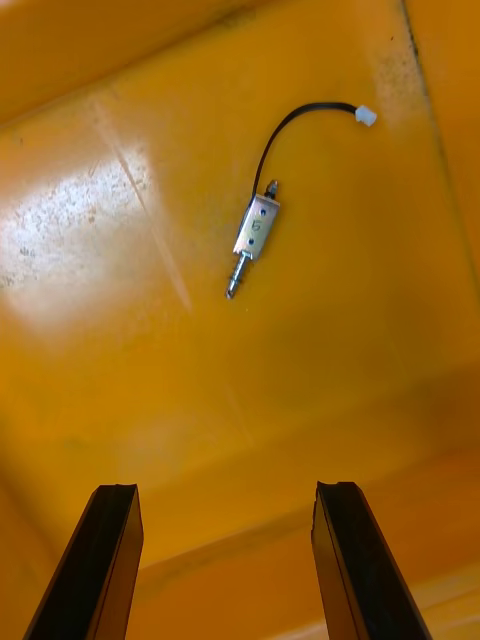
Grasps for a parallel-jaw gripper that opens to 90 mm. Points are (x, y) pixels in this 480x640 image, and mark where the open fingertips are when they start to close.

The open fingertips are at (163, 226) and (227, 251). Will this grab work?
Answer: No

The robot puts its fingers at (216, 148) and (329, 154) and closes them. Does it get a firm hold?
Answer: No

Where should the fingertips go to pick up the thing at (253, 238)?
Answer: [[213, 236], [277, 259]]

